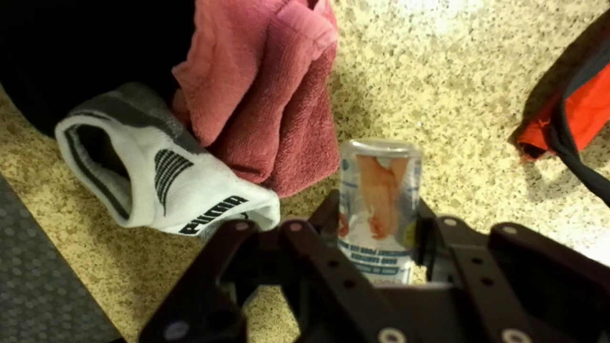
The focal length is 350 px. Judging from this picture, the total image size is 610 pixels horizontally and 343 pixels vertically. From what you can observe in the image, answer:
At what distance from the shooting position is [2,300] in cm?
59.2

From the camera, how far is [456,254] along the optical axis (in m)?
0.10

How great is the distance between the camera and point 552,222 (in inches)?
11.50

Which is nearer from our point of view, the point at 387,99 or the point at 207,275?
the point at 207,275

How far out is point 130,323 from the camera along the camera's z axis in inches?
13.87

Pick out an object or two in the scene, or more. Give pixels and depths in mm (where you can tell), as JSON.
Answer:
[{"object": "speckled tan table", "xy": [410, 81], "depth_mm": 257}, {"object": "pink cloth", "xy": [271, 105], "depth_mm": 219}, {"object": "white-and-gray Puma sock", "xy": [190, 190], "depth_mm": 211}, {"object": "clear bottle", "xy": [381, 202]}]

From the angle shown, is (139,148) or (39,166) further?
(39,166)

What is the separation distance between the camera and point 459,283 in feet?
0.30

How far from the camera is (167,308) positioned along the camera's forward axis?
0.279 ft

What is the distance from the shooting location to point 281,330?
347mm

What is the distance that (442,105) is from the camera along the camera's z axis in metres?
0.26

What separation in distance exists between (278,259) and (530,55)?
243 millimetres

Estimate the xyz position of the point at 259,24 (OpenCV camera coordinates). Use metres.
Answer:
(-0.028, -0.087, 0.205)

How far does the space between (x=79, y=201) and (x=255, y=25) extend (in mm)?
226

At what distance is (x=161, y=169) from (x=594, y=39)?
0.979 feet

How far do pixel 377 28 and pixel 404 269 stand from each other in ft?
0.58

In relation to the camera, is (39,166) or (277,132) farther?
(39,166)

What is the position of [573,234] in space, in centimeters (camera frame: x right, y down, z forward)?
(22.5, 5.3, 29.5)
